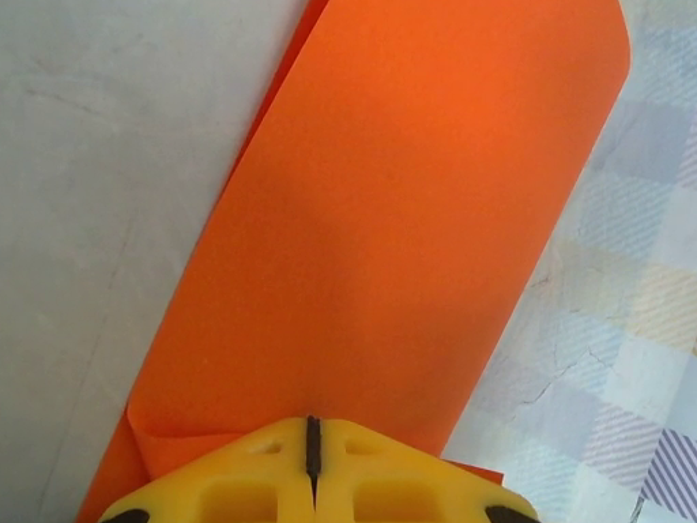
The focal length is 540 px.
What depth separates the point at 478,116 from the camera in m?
0.106

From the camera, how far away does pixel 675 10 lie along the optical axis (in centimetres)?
18.7

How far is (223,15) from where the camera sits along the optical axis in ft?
0.194

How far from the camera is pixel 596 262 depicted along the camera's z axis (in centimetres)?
20.3

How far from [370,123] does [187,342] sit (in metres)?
0.043

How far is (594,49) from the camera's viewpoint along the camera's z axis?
137 mm

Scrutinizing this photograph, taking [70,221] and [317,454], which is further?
[317,454]

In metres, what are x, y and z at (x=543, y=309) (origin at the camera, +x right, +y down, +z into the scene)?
(0.062, 0.015, 0.174)

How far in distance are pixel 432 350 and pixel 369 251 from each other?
0.037 metres

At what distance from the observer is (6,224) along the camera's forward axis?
1.89 inches

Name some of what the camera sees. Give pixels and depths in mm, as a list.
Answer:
- paper plane (413, 192): 97 mm

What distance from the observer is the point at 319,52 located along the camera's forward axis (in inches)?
2.80

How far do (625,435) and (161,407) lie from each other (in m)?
0.396

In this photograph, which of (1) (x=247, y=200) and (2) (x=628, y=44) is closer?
(1) (x=247, y=200)

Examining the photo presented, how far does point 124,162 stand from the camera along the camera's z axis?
55 mm

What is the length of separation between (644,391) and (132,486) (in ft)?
1.333

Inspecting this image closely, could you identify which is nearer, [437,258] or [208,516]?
[208,516]

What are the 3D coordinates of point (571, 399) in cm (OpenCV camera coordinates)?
(9.5, 5.9, 23.6)
